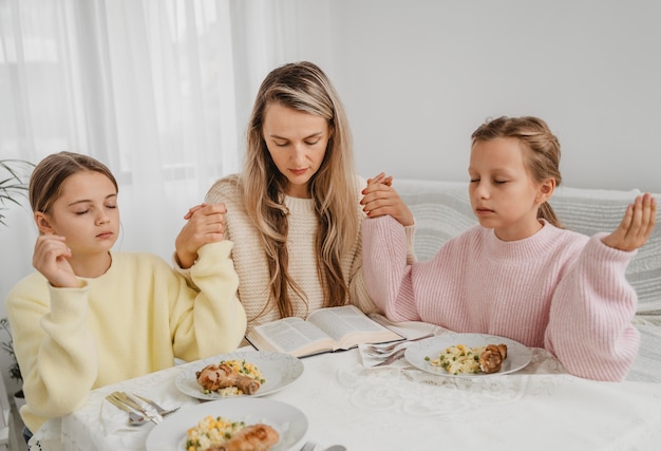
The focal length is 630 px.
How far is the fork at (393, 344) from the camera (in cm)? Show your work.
Endpoints: (359, 348), (434, 335)
True span: about 15.9 cm
Span in the image = sqrt((434 - 359)^2 + (348 - 335)^2) = 76 px
Distance from the camera = focal length * true span / span in the image = 630 * 15.9 / 76 = 131.8 cm
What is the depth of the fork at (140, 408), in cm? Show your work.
Endpoints: (115, 391), (161, 420)
True span: about 9.3 cm
Span in the image = sqrt((161 - 115)^2 + (420 - 391)^2) = 54 px
Distance from the camera = focal length * true span / span in the image = 630 * 9.3 / 54 = 108.5 cm
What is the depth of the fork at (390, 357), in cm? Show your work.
Endpoints: (371, 367), (405, 360)
True span: about 6.9 cm
Span in the image = sqrt((405 - 371)^2 + (367 - 360)^2) = 35 px
Distance from the camera = focal length * true span / span in the image = 630 * 6.9 / 35 = 124.2 cm
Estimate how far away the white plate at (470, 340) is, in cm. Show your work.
Endpoints: (404, 352), (532, 358)
True span: about 25.7 cm
Span in the image = sqrt((532 - 404)^2 + (358 - 352)^2) = 128 px
Distance from the camera = focal length * true span / span in the image = 630 * 25.7 / 128 = 126.5 cm
